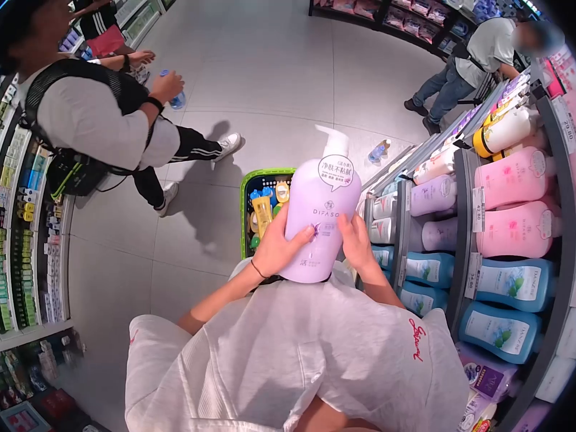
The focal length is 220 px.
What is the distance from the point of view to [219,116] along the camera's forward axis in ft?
5.305

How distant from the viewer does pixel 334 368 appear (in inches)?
7.05

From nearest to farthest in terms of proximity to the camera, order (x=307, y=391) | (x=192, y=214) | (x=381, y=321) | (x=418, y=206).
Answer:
(x=307, y=391) → (x=381, y=321) → (x=418, y=206) → (x=192, y=214)

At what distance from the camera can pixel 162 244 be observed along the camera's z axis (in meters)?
1.344

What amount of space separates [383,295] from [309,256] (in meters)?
0.157

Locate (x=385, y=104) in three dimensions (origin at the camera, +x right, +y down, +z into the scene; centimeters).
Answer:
(86.9, -97.0, 163.0)

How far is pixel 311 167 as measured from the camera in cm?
30.0

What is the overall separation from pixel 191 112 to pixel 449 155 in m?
1.751

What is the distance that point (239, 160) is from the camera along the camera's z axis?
1477 millimetres

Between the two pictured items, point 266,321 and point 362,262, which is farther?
point 362,262

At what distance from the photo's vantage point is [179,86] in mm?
570

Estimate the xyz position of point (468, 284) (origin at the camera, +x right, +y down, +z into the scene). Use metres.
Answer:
(0.407, 0.152, 0.353)

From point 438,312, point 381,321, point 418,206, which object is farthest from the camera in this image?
point 418,206

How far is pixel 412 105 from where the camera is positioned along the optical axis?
1.581 meters

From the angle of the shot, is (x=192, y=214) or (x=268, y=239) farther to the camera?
(x=192, y=214)

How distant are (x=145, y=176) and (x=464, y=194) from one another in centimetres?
141.0

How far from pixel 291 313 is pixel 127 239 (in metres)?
1.616

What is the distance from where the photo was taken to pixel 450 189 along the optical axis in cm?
48.5

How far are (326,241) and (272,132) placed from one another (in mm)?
1370

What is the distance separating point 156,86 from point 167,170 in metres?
1.030

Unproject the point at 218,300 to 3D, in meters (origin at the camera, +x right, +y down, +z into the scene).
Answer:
(-0.118, 0.147, 0.350)

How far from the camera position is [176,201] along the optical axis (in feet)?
4.583

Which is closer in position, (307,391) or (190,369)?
(307,391)
